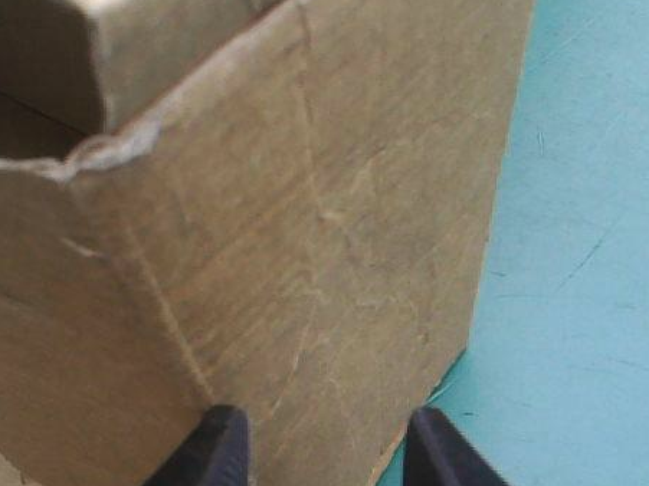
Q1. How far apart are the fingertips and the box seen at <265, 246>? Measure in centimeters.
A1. 4

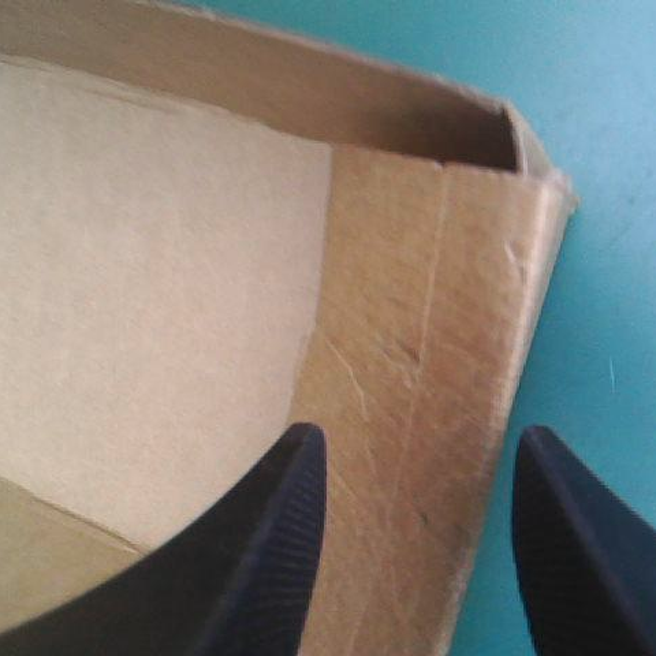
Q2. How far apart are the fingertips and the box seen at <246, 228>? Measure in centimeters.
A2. 14

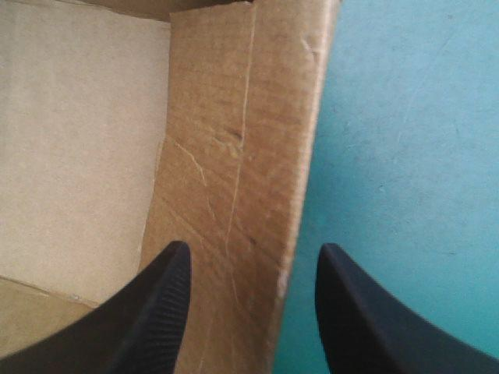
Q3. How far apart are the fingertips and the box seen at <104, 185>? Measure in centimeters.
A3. 13

